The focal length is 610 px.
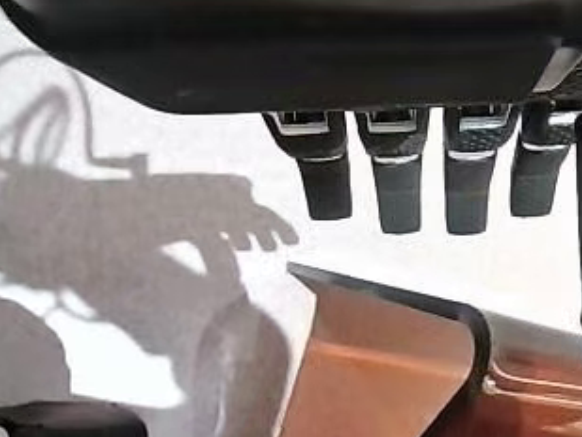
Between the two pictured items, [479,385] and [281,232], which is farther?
[281,232]

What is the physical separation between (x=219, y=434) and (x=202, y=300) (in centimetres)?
12.2

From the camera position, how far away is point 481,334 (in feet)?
0.873

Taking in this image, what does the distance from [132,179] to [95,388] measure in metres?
0.181

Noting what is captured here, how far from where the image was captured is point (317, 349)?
0.605 metres

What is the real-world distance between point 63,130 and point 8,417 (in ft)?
0.771

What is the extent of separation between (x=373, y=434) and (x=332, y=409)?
5.5 centimetres

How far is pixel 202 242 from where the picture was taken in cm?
58.9

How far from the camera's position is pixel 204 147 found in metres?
0.607

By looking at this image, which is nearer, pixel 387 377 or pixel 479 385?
pixel 479 385

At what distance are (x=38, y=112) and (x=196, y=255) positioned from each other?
17.1 cm

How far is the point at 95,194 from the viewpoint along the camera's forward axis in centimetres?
56.9

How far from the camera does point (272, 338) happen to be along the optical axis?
592 millimetres

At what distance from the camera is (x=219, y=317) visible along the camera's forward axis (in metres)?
0.580

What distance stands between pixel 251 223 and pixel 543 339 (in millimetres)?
373

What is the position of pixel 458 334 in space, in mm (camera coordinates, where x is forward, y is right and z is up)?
(286, 82, -57)

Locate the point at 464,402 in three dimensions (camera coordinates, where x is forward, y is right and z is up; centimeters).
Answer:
(26.8, 8.0, -8.6)

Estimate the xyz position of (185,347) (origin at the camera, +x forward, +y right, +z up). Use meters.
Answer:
(0.566, -0.091, -0.116)

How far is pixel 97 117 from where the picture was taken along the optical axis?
1.914 ft

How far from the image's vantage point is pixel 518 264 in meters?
0.705
